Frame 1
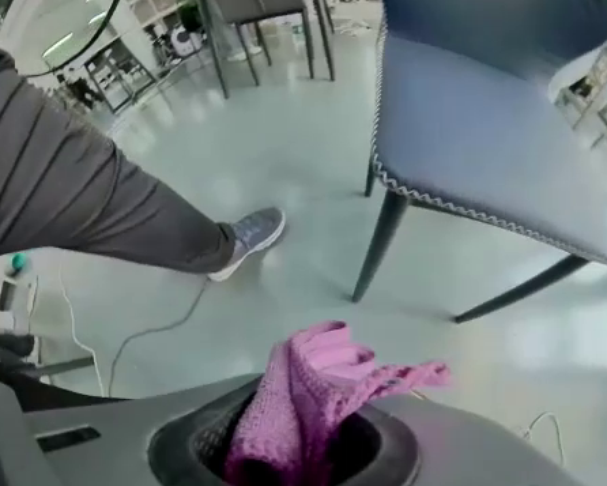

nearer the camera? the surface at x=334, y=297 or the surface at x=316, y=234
The surface at x=334, y=297.
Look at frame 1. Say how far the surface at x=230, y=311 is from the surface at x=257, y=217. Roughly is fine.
30cm.
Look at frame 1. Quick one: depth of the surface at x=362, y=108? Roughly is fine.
91cm.
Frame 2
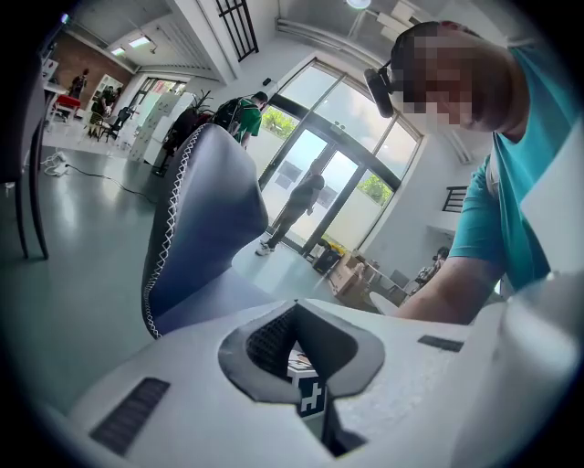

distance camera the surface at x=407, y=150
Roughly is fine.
261cm.
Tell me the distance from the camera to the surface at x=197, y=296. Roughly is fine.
32cm.
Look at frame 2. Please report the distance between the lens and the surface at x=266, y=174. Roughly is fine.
272cm.
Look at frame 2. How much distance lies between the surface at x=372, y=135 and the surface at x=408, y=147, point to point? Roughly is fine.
109cm.
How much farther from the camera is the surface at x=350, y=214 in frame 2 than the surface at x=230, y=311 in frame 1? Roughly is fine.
232cm.
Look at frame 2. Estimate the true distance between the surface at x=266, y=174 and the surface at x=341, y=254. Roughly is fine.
225cm.
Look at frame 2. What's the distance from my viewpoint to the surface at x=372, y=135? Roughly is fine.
259cm.
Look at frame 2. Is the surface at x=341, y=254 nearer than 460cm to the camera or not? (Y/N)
Y.
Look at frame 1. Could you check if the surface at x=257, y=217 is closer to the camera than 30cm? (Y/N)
N.
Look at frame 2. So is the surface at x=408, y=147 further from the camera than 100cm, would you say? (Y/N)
Y.
